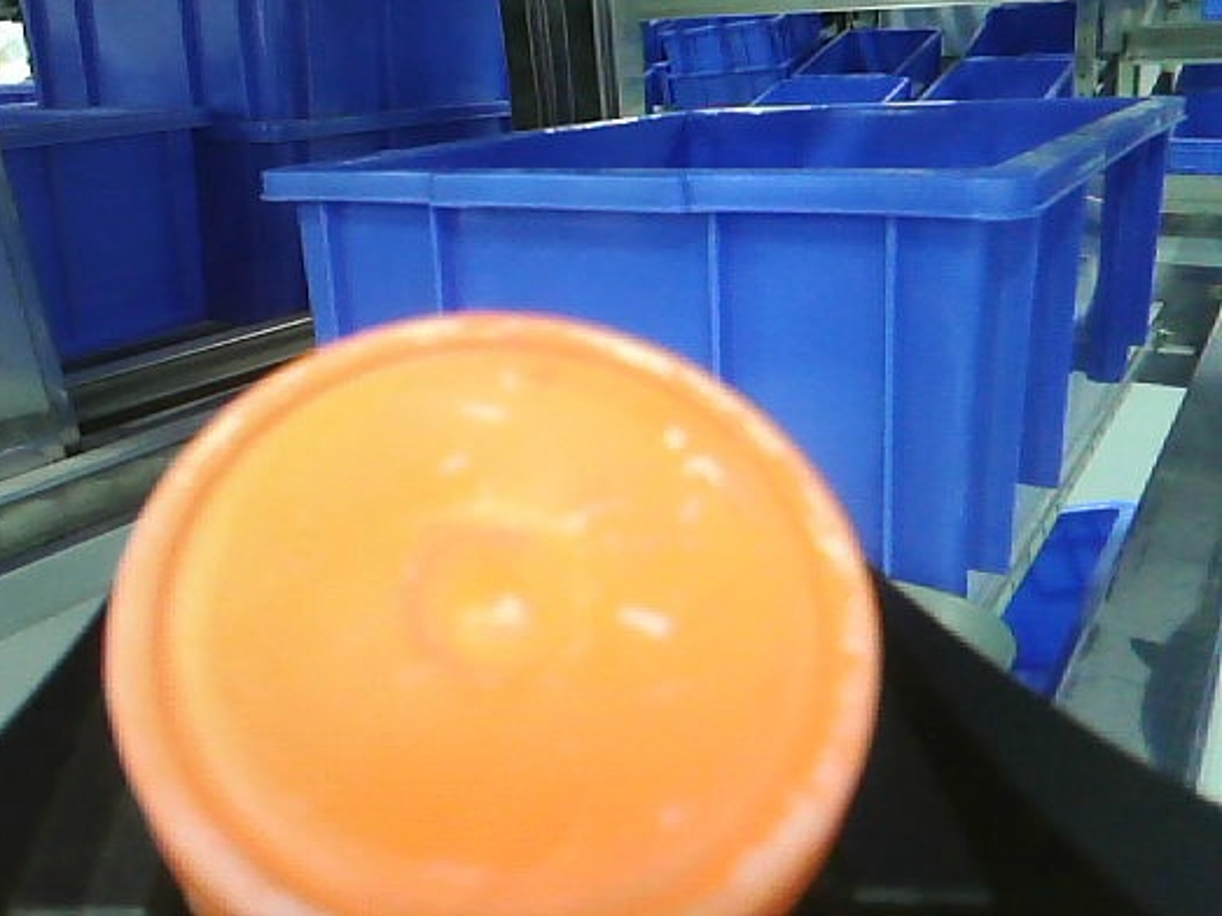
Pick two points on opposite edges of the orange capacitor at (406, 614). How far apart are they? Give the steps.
Physical size: about 5.6 cm
Endpoints: (110, 614), (877, 614)
Size in pixels = 877 - 110 = 767 px
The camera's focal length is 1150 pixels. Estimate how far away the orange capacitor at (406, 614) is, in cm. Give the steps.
Distance from the camera = focal length * physical size / size in pixels = 1150 * 5.6 / 767 = 8.4 cm
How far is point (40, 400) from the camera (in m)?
0.634
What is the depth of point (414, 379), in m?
0.094
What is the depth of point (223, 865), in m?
0.071
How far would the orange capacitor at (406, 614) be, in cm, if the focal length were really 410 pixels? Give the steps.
Distance from the camera = focal length * physical size / size in pixels = 410 * 5.6 / 767 = 3.0 cm
